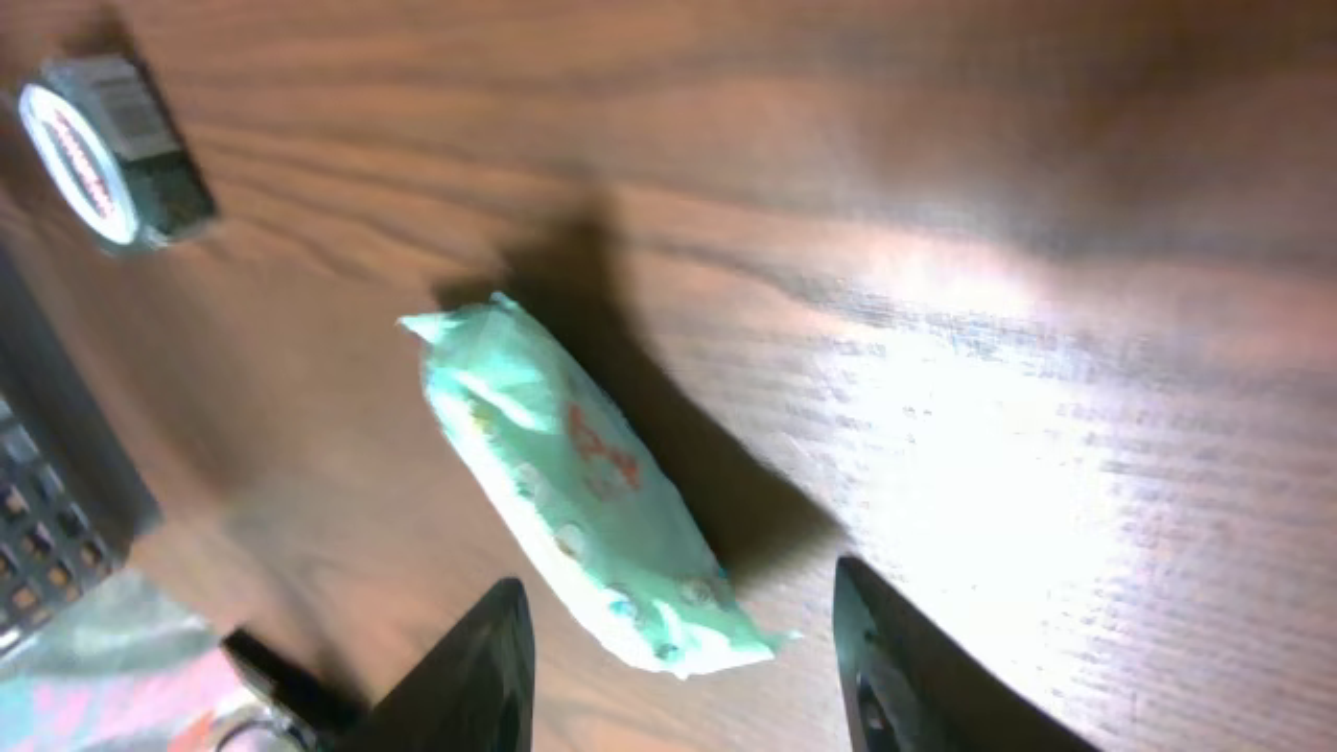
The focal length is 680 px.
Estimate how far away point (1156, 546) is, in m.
0.123
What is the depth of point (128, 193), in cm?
24.0
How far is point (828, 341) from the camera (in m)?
0.140
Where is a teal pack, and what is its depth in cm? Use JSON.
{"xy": [581, 494], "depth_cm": 15.1}
